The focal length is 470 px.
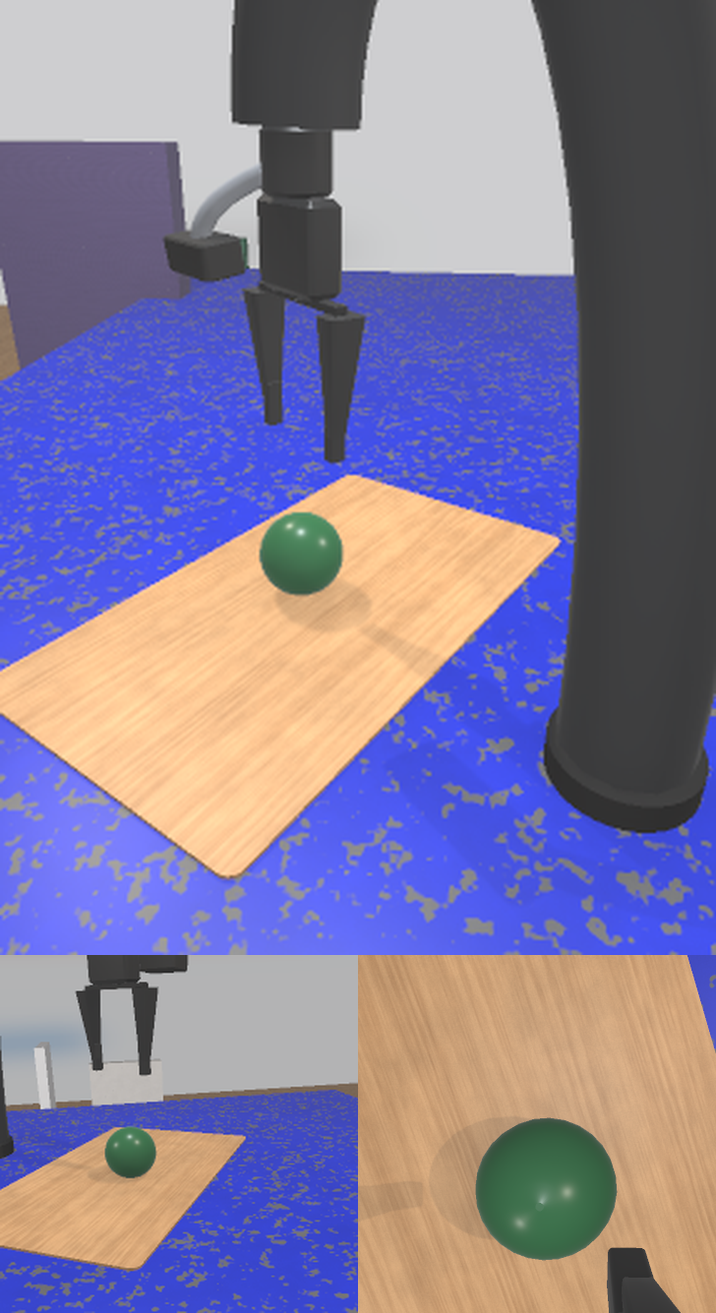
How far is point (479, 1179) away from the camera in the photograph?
0.212 metres

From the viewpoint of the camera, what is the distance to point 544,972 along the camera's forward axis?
0.246m

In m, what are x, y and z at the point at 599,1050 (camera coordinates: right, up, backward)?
(0.033, 0.045, -0.248)

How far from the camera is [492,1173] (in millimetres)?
204

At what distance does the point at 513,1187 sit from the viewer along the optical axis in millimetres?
196

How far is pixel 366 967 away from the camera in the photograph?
0.256 m

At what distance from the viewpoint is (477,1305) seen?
272mm

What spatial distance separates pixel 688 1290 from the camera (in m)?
0.258

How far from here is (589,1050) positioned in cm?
24.8

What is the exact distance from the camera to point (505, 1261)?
267 mm

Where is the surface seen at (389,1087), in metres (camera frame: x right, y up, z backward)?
(-0.078, 0.025, -0.263)
